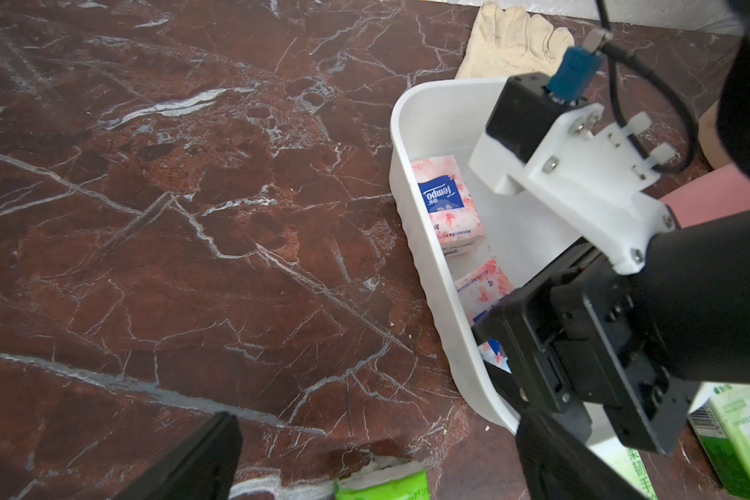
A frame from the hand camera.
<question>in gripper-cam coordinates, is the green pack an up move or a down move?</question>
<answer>Camera frame says down.</answer>
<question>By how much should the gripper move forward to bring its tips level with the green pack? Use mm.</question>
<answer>21 millimeters or so.</answer>
